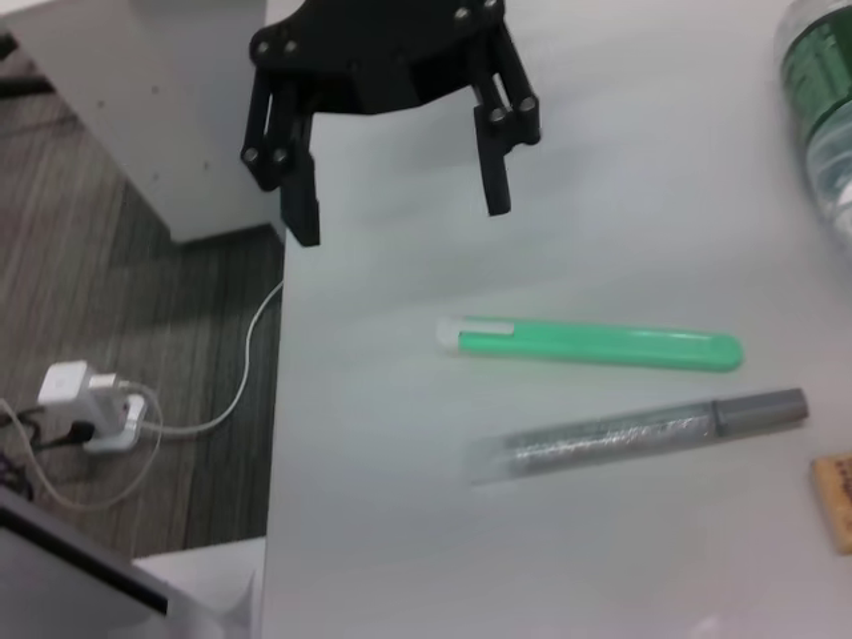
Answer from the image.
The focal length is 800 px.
Question: If I poke the power strip on its right side, will it slide toward the centre of the photo?
[a] no
[b] yes
Answer: a

Question: If you covered the half of the photo that doesn't show the power strip, which half would stay visible, left or right?
[a] left
[b] right
Answer: a

